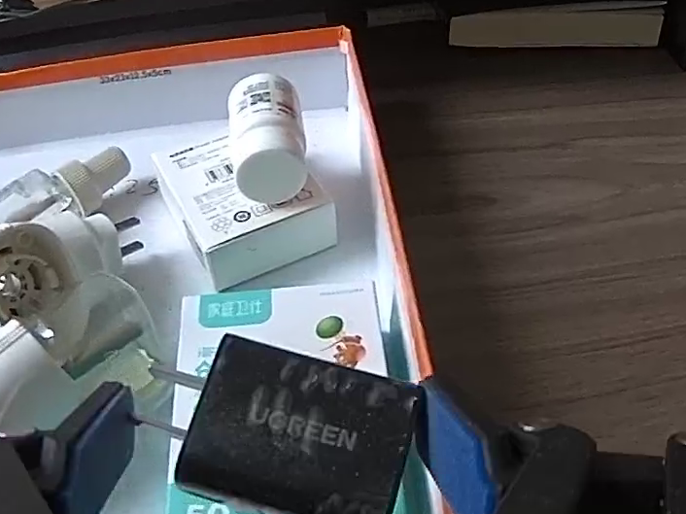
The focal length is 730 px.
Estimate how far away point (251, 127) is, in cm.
28.9
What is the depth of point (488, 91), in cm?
39.2
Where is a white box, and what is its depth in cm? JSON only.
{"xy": [257, 213], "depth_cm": 29.5}
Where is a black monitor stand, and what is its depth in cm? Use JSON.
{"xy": [315, 9], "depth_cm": 39.5}
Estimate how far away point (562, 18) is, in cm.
39.8
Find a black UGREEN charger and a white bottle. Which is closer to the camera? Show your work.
Black UGREEN charger: pixel (300, 441), depth ≈ 12.6 cm
White bottle: pixel (266, 135), depth ≈ 28.4 cm
Compare the depths: 12.6 < 28.4
Closer to the camera: black UGREEN charger
